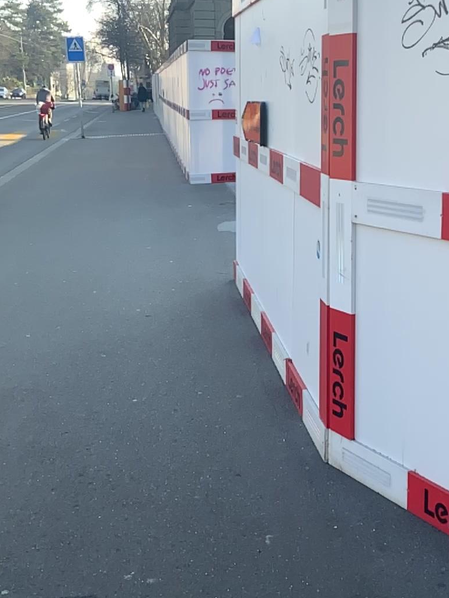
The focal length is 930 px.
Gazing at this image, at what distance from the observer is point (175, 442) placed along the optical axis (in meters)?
3.91

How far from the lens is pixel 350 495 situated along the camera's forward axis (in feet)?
11.0

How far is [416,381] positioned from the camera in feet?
10.2

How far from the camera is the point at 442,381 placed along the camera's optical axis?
118 inches

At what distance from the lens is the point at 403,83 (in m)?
2.98

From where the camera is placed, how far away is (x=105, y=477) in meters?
3.59

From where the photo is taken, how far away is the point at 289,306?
442 cm

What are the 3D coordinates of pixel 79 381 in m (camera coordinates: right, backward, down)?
(-0.73, -4.77, 0.42)

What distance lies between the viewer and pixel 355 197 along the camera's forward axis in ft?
11.0

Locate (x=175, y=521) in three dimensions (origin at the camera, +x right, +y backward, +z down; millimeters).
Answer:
(-168, -3212, 765)

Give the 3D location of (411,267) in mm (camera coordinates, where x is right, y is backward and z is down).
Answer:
(628, -3072, -106)

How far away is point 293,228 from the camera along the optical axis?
170 inches
